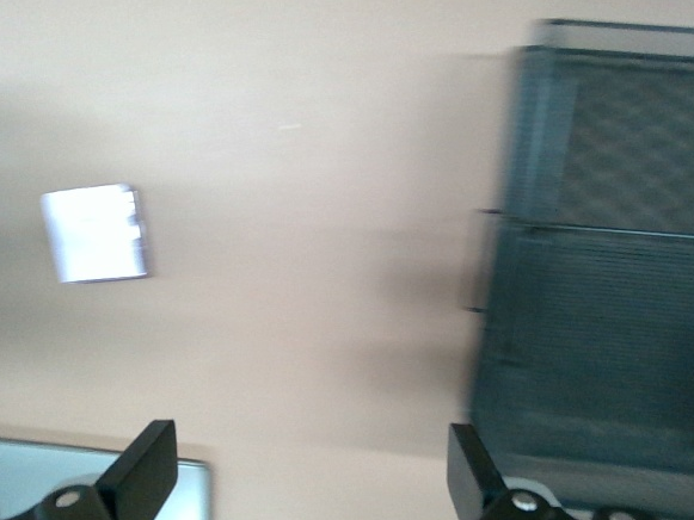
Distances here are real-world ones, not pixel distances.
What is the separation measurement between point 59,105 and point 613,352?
543mm

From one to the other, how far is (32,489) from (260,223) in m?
0.381

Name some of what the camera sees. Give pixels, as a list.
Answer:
- black wire-mesh basket (613,336)

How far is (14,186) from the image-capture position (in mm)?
434

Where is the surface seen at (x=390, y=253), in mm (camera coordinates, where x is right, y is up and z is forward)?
(39, 6, 417)

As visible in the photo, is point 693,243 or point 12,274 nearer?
point 693,243

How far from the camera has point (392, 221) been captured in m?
0.412

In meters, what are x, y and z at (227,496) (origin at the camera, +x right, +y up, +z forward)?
(-0.123, -0.245, 0.471)

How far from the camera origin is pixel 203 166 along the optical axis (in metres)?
0.418

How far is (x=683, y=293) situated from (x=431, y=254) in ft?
0.710

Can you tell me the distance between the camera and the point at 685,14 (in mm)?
367

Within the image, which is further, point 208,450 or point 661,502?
point 208,450

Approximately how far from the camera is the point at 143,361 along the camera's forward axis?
453 mm

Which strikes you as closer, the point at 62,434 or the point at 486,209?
the point at 486,209

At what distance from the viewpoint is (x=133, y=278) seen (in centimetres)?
44.0

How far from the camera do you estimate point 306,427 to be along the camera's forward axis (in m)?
0.451

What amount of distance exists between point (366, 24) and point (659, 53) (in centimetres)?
23.9

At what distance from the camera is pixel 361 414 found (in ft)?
1.457
